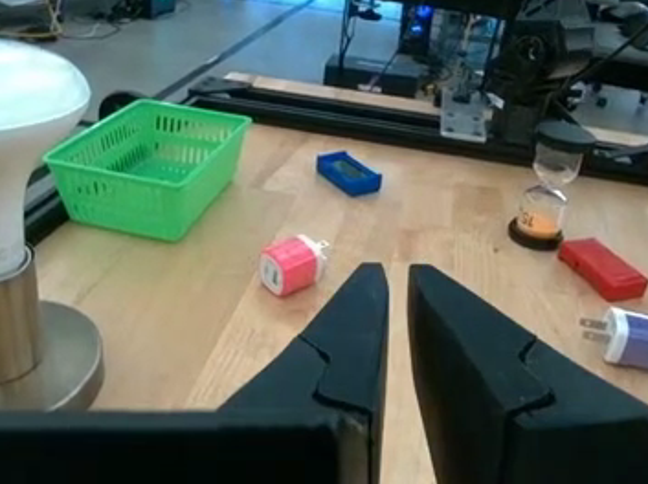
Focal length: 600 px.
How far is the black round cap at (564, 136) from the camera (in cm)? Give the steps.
Actual size ≈ 4.4 cm
Endpoints: (536, 131), (594, 142)
Size in pixels = sqrt((594 - 536)^2 + (142 - 131)^2) = 59 px
Distance = focal length * actual size / size in pixels = 600 * 4.4 / 59 = 44.7 cm
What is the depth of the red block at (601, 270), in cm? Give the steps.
Actual size ≈ 6.5 cm
Endpoints: (564, 242), (636, 296)
Size in pixels = sqrt((636 - 564)^2 + (296 - 242)^2) = 90 px
Distance = focal length * actual size / size in pixels = 600 * 6.5 / 90 = 43.3 cm
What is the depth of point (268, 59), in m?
3.47
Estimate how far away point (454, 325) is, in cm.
8.0
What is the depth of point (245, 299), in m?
0.40
